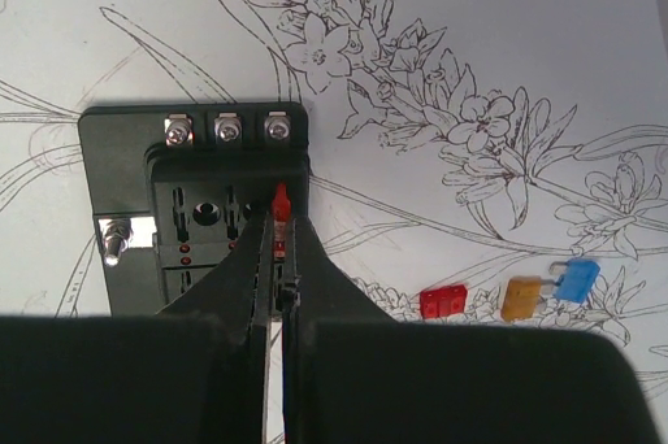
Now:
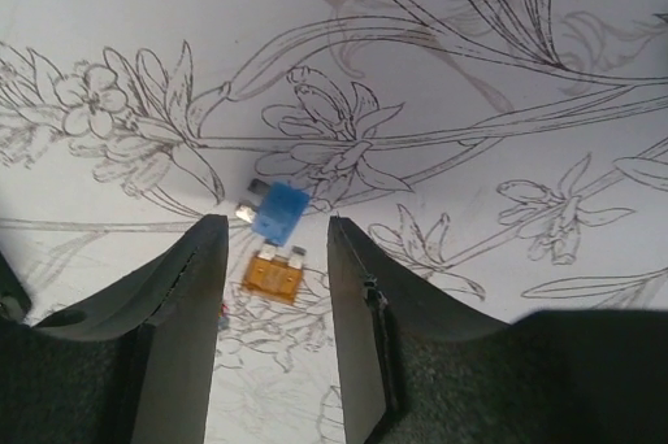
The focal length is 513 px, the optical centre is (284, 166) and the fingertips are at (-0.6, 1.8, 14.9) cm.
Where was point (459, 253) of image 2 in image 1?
[633, 310]
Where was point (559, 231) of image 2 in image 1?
out of view
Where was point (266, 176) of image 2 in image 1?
[558, 219]
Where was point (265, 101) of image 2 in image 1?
[595, 167]
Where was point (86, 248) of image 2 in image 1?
[394, 232]
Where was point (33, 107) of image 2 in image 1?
[437, 109]
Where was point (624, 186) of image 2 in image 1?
out of view
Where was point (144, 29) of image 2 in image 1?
[557, 85]
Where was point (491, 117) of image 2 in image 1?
out of view
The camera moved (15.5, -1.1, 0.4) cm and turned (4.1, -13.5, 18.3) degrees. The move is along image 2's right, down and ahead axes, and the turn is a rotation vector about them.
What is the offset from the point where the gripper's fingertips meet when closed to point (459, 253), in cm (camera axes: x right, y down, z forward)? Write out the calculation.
In image 1: (633, 310)
Lens distortion: small
With the camera's turn undone = (633, 310) rotated by (-4.1, 13.5, -18.3) degrees = (901, 219)
Shift in x = 901 − 459 = 442 px
Pixels from centre = 901 − 284 = 617 px
Depth = (focal length × move right − pixels from centre × move ahead) ÷ shift = (513 × 15.5 − 617 × 0.4) ÷ 442 = (7951.5 − 246.8) ÷ 442 = 7704.7 ÷ 442 = 17.4 cm
Right of the camera = (x − centre x) × depth ÷ focal length = (459 − 284) × 17.4 ÷ 513 = 5.9 cm
Down from the camera = (y − centre y) × depth ÷ focal length = (253 − 166) × 17.4 ÷ 513 = 3.0 cm
Offset = (right, down, depth) − fingertips = (5.9, 3.0, 17.4) − (-0.6, 1.8, 14.9) = (6.5, 1.2, 2.5) cm
Between the fingers? no
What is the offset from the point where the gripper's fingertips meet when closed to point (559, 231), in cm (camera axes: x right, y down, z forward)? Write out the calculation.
In image 1: out of view, so can't triangulate
Depth by eye ≈ 16.8 cm
Right of the camera = (x − centre x) × depth ÷ focal length = (559 − 284) × 16.8 ÷ 513 = 9.0 cm
Down from the camera = (y − centre y) × depth ÷ focal length = (231 − 166) × 16.8 ÷ 513 = 2.1 cm
Offset = (right, down, depth) − fingertips = (9.0, 2.1, 16.8) − (-0.6, 1.8, 14.9) = (9.6, 0.3, 1.9) cm
Between the fingers? no
